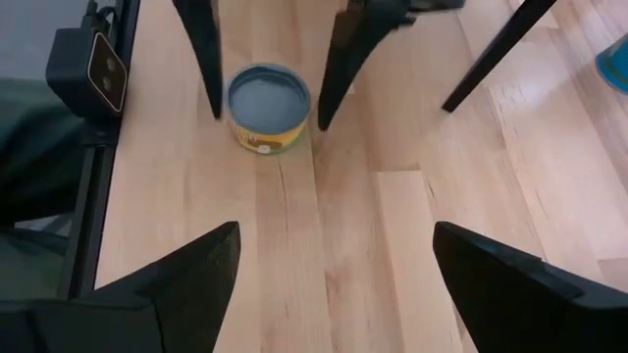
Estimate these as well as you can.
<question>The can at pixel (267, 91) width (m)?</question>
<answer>roughly 0.058 meters</answer>
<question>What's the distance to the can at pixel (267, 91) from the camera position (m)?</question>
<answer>roughly 0.241 meters</answer>
